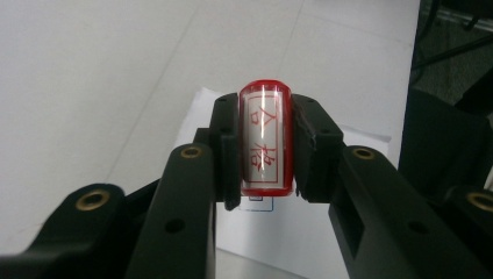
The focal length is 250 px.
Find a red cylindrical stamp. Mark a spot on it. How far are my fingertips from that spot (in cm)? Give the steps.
Where the fingertips would meet: at (257, 128), depth ~ 10.8 cm
Red cylindrical stamp: at (265, 122), depth ~ 10.2 cm
Ahead = object depth - fingertip depth = 10.2 - 10.8 = -0.6 cm
Right of the fingertips ~ 0.3 cm
Down from the fingertips ~ -0.2 cm
Straight-line distance = sqrt(ahead**2 + right**2 + down**2) = sqrt((-0.6)**2 + 0.3**2 + (-0.2)**2) = 0.7 cm
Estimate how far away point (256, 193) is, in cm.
10.0
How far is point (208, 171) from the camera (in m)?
0.072
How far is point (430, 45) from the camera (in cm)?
97.9
